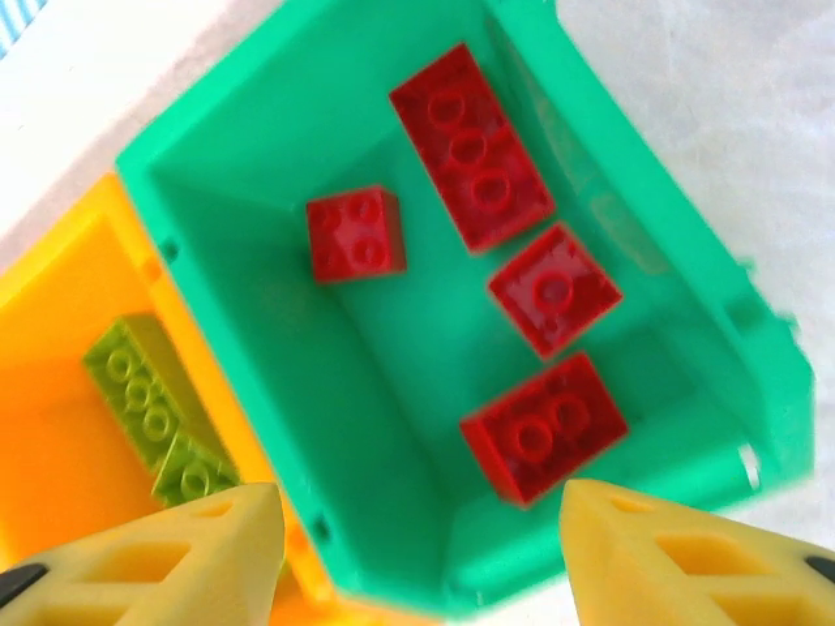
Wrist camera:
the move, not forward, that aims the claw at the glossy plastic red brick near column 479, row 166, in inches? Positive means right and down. 0.8, -1.6
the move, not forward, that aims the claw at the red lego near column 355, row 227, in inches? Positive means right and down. -0.9, -0.7
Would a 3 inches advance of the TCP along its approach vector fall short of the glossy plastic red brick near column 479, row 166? yes
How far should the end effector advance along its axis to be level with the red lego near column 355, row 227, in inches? 4.6
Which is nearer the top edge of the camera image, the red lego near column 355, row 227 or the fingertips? the red lego near column 355, row 227
